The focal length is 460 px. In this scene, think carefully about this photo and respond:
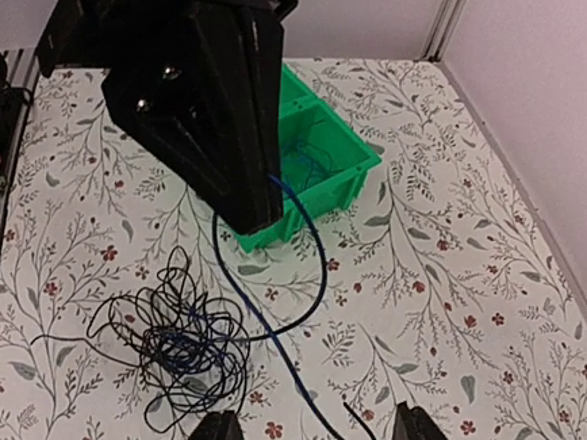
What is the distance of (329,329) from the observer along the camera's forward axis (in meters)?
0.473

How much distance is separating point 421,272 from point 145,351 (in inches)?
12.67

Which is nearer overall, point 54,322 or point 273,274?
point 54,322

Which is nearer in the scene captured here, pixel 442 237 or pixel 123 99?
pixel 123 99

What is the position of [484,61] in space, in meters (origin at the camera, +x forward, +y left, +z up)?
(0.725, -0.335, 0.274)

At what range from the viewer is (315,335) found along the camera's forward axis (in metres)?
0.467

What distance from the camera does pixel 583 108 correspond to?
0.531 metres

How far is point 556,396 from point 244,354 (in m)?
0.363

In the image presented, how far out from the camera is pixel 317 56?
32.69 inches

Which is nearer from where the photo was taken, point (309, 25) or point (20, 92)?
point (20, 92)

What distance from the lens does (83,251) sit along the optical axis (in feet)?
1.570

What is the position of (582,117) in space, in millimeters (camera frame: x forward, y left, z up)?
(537, -398, 137)

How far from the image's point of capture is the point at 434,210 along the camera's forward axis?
59.1cm

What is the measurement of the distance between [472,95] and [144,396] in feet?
2.337

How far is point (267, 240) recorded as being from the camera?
51.3cm

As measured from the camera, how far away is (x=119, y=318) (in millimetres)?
442

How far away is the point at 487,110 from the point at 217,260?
539mm

